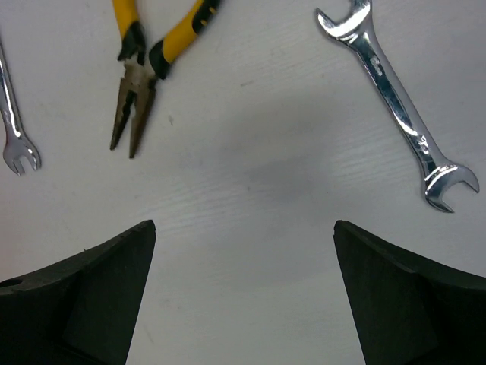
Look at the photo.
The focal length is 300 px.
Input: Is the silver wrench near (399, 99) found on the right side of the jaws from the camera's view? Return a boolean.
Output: true
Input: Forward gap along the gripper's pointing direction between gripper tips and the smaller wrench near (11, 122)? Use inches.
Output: The forward distance from the fingertips along the approach axis to the smaller wrench near (11, 122) is 4.6 in.
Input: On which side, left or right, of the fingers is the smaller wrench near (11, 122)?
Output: Compared with the jaws, the smaller wrench near (11, 122) is off to the left.
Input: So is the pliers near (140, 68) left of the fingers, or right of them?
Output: With respect to the fingers, the pliers near (140, 68) is located on the left.
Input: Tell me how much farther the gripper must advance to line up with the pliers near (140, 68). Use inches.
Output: Looking down the gripper's axis, the fingertips are behind the pliers near (140, 68) by 4.5 in.
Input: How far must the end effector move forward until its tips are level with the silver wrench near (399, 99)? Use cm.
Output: Ignoring sideways offset, the silver wrench near (399, 99) is ahead of the fingertips along the gripper's pointing direction by 9.0 cm.
